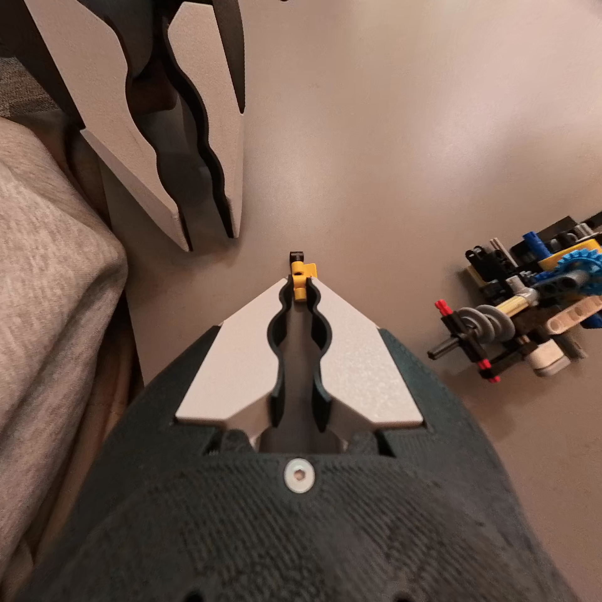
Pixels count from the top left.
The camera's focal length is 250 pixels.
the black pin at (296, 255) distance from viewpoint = 6.2 in
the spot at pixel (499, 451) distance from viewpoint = 5.5 in
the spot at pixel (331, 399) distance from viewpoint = 2.7 in
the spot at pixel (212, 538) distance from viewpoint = 1.6 in
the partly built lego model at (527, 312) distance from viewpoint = 4.8 in
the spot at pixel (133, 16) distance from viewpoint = 4.5 in
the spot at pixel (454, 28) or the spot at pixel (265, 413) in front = The spot at pixel (265, 413)
